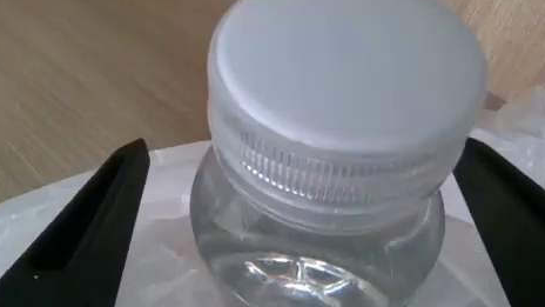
Input: How far back from the lens is pixel x=47, y=158 in centimetres? Number only.
Output: 24.4
Input: How far back from the lens is pixel x=88, y=85 in centimetres? Number only.
Output: 28.1
Input: How far back from the lens is pixel x=25, y=27 in centimetres? Number only.
Output: 32.4
Input: How far back from the lens is pixel x=184, y=84 in centimetres? Number only.
Output: 28.0
Input: How far back from the lens is pixel x=150, y=92 in centimetres? Number only.
Output: 27.6
